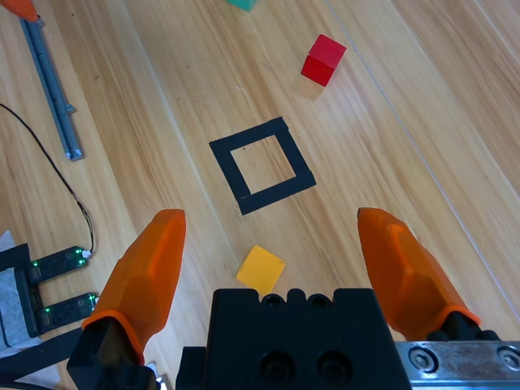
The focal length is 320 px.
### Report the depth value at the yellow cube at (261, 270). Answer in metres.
I'd estimate 0.327 m.

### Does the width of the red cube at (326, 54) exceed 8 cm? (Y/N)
N.

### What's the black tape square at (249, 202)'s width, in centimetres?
10.1 cm wide.

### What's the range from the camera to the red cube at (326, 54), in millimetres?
408 mm from the camera.

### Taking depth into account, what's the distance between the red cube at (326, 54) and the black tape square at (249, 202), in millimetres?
About 215 mm, straight-line.

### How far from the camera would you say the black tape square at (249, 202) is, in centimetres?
The depth is 38.5 cm.

